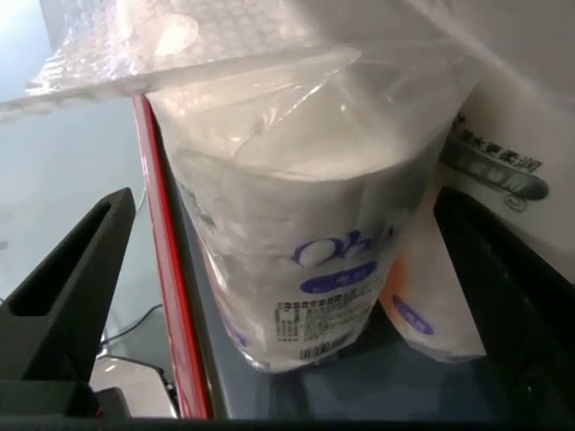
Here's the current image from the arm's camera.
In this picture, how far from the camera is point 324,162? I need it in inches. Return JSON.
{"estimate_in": 3.1}

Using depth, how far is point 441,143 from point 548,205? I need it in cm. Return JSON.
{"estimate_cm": 3.5}

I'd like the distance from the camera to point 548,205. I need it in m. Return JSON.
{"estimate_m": 0.103}

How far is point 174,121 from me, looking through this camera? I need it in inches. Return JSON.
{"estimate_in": 3.2}

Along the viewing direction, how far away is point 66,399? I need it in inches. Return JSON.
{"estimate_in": 2.3}

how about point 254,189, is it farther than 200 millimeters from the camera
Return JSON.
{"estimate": false}

